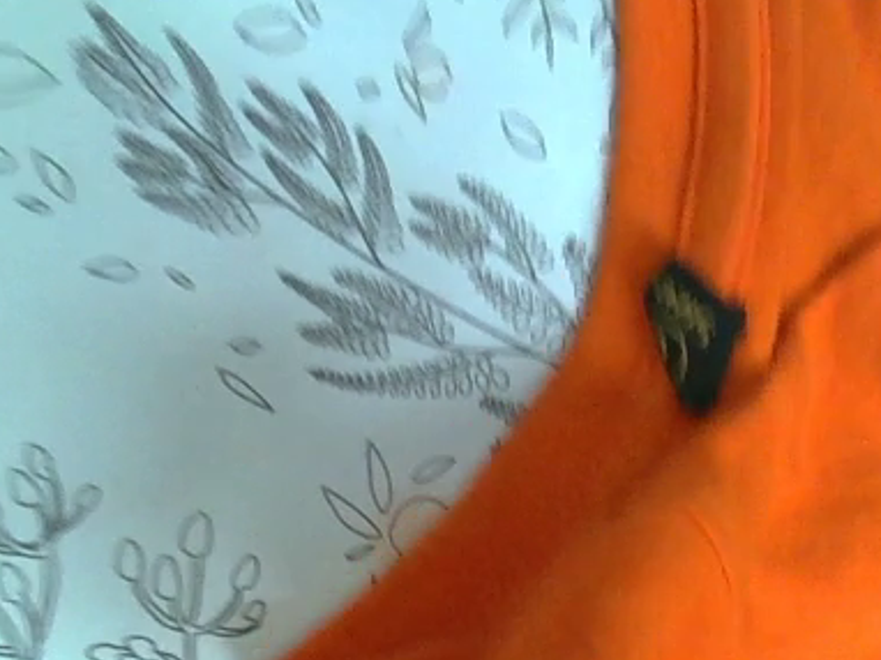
Work out how long the dark neck label is. Use millimeters. Roughly is fine. Return JSON.
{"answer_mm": 20}
Please tell me the depth of the dark neck label as seen from the camera. Use millimeters. Roughly is fine. Return JSON.
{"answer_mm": 127}
Do you know how wide the dark neck label is? Use millimeters. Roughly is fine. Return JSON.
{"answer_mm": 12}
